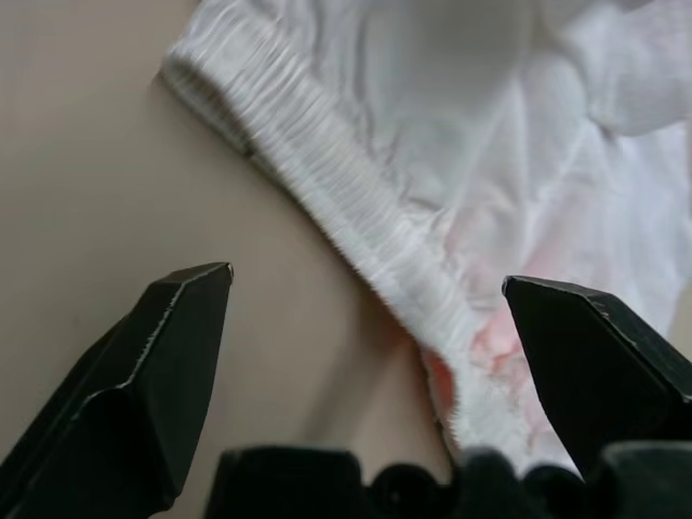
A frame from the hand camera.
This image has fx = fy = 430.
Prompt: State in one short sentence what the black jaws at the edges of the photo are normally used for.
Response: They are used for gripping and picking up objects.

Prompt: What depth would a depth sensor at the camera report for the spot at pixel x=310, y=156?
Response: 11.5 centimeters

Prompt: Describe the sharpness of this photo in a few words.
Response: Soft and somewhat blurry.

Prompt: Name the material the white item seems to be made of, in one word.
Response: Fabric

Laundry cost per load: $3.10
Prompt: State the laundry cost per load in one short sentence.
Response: The laundry cost per load is $3.10.

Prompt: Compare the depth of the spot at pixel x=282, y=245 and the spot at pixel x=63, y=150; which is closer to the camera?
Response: the spot at pixel x=63, y=150

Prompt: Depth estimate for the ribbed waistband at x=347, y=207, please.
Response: 12.1 centimeters

